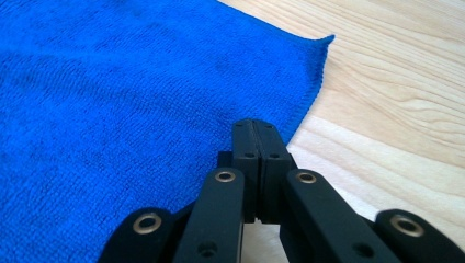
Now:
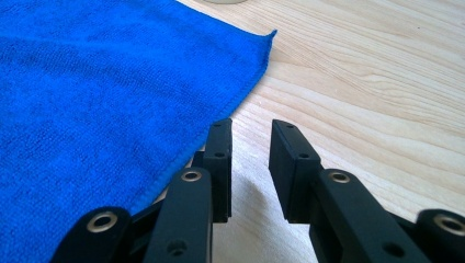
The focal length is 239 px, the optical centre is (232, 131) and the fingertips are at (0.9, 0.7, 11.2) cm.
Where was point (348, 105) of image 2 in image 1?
[383, 147]
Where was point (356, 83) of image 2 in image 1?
[395, 113]
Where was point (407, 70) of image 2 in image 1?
[460, 91]
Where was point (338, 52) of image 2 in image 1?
[370, 65]
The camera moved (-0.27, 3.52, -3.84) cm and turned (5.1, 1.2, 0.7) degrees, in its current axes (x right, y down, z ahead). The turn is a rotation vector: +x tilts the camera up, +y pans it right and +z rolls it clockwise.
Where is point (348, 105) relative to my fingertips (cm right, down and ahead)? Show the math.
Same point in image 1: (383, 147)
Lens distortion: small
Corrected for the turn = (383, 147) rotated by (-5.1, -1.2, -0.7) degrees = (378, 166)
Shift in y = 166 - 105 = 61 px
Pixels from centre = 166 - 131 = 35 px
Depth = (focal length * move down - pixels from centre * move ahead) / shift = (239 * 3.52 - 35 * (-3.84)) / 61 = (841.28 - (-134.4)) / 61 = 975.68 / 61 = 16.0 cm
Right of the camera = (x - centre x) * depth / focal length = (348 - 232) * 16.0 / 239 = 7.8 cm
Down from the camera = (y - centre y) * depth / focal length = (105 - 131) * 16.0 / 239 = -1.7 cm
From the fingertips = (right, down, depth) - fingertips = (7.8, -1.7, 16.0) - (0.9, 0.7, 11.2) = (6.9, -2.4, 4.8) cm
Between the fingers? no
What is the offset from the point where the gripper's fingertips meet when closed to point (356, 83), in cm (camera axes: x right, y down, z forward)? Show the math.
Same point in image 1: (395, 113)
Lens distortion: small
Corrected for the turn = (395, 113) rotated by (-5.1, -1.2, -0.7) degrees = (387, 132)
Shift in y = 132 - 83 = 49 px
Pixels from centre = 132 - 131 = 1 px
Depth = (focal length * move down - pixels from centre * move ahead) / shift = (239 * 3.52 - 1 * (-3.84)) / 49 = (841.28 - (-3.84)) / 49 = 845.12 / 49 = 17.2 cm
Right of the camera ~ 9.1 cm
Down from the camera ~ -3.4 cm
From the fingertips = (right, down, depth) - fingertips = (9.1, -3.4, 17.2) - (0.9, 0.7, 11.2) = (8.2, -4.1, 6.0) cm
Between the fingers? no
